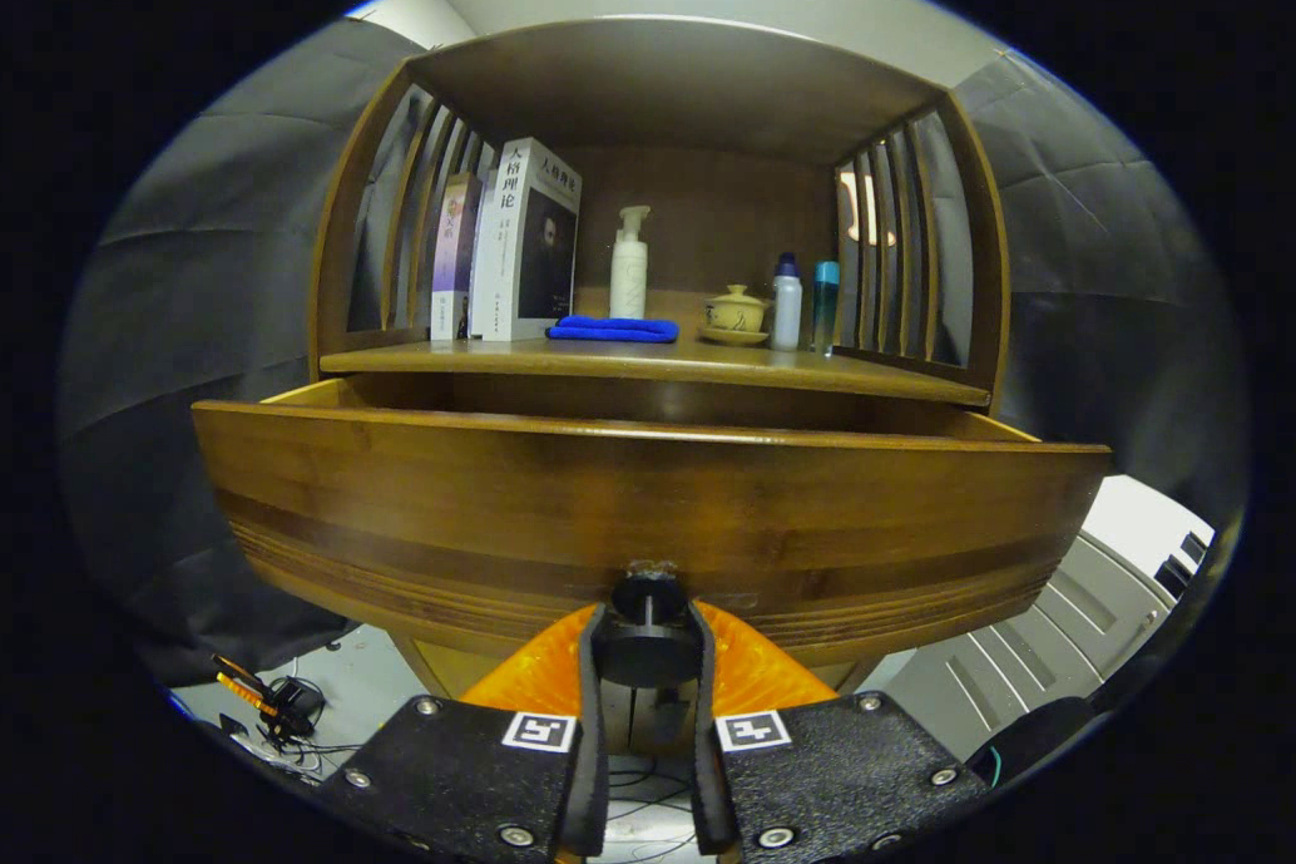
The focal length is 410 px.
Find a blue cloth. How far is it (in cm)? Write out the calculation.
Location: (575, 326)
Edges: (553, 326), (678, 331)
Apparent size = √((678 - 553)² + (331 - 326)²) = 125 px
Physical size ≈ 13.5 cm
Distance = focal length × physical size / apparent size = 410 × 13.5 / 125 = 44.3 cm
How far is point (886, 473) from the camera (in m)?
0.129
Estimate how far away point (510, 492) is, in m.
0.136
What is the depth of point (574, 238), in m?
0.464
